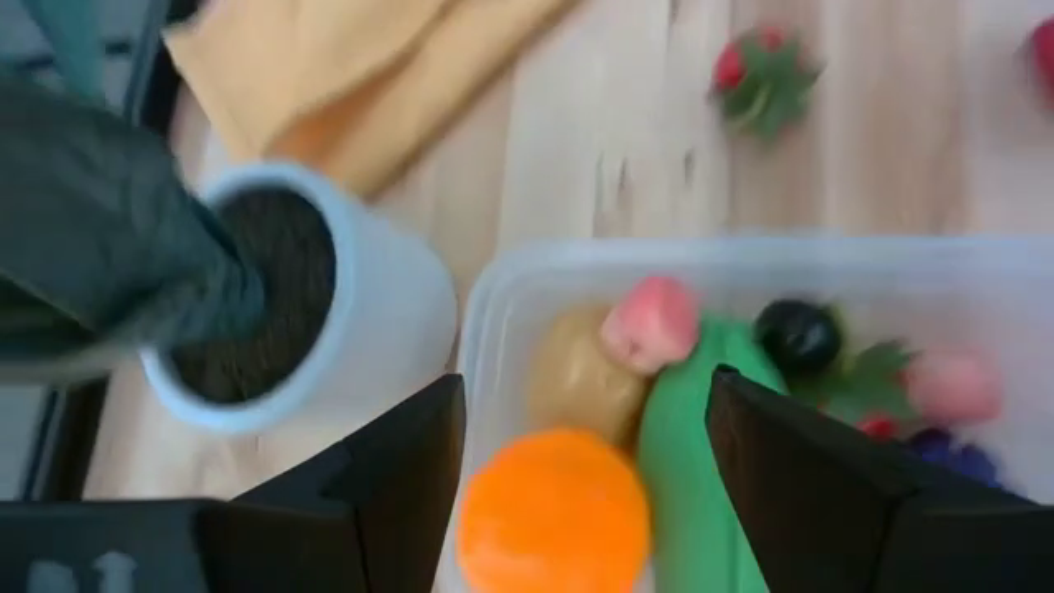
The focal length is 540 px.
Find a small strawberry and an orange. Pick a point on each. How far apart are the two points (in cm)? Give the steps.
Small strawberry: at (766, 73), depth: about 18.5 cm
Orange: at (554, 508), depth: about 13.2 cm
Difference in the image plane: about 15.1 cm
Depth difference = 18.5 - 13.2 = 5.3 cm
Total distance = sqrt(difference in the image plane^2 + depth difference^2) = sqrt(15.1^2 + 5.3^2) = 16.0 cm
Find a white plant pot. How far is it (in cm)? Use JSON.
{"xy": [379, 354], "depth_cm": 18.6}
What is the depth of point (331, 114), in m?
0.258
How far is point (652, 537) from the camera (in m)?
0.152
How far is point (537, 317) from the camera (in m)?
0.184
